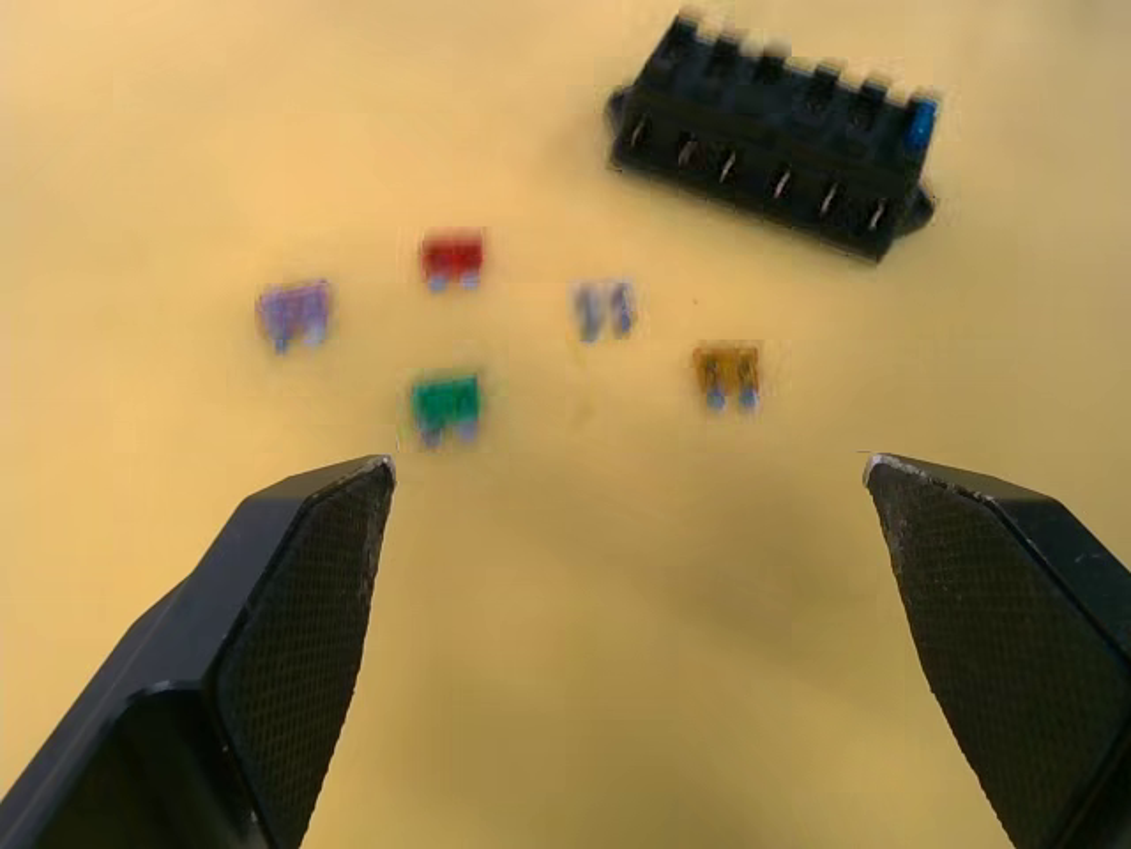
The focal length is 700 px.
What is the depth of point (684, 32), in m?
0.235
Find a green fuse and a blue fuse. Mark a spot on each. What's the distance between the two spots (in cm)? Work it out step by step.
Green fuse: at (446, 405), depth ≈ 19.0 cm
Blue fuse: at (916, 137), depth ≈ 21.7 cm
Gap in the image plane ≈ 16.6 cm
Depth gap = 21.7 - 19.0 = 2.7 cm
Total distance = √(gap in the image plane² + depth gap²) = √(16.6² + 2.7²) = 16.8 cm
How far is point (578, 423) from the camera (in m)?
0.195
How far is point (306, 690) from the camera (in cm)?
7.1
